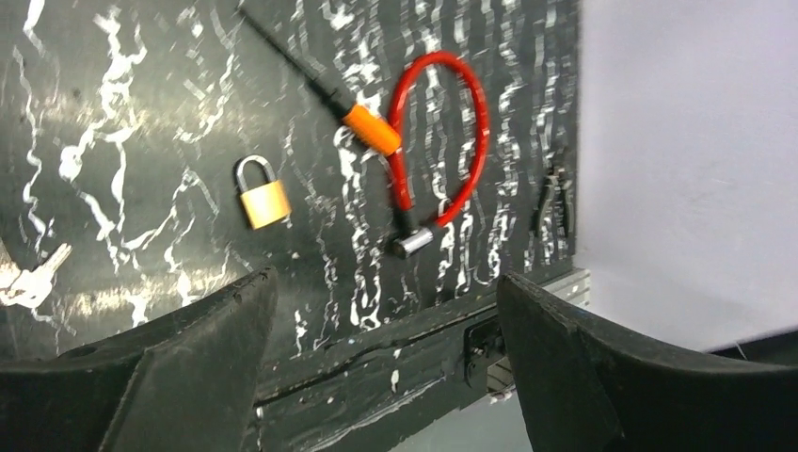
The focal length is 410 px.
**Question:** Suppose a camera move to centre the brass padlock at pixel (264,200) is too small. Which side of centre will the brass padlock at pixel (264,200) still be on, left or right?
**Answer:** Left

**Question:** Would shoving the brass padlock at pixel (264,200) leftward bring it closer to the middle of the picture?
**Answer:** No

